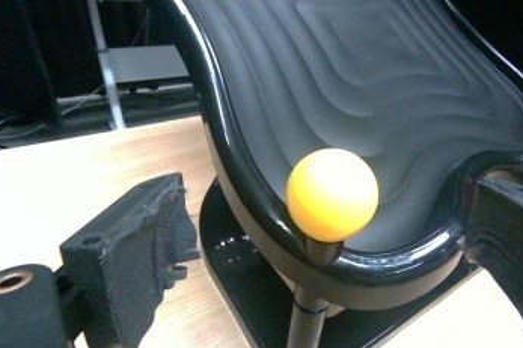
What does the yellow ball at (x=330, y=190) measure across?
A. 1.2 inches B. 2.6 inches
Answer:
A.
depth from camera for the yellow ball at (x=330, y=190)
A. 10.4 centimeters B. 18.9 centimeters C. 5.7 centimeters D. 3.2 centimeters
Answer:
A.
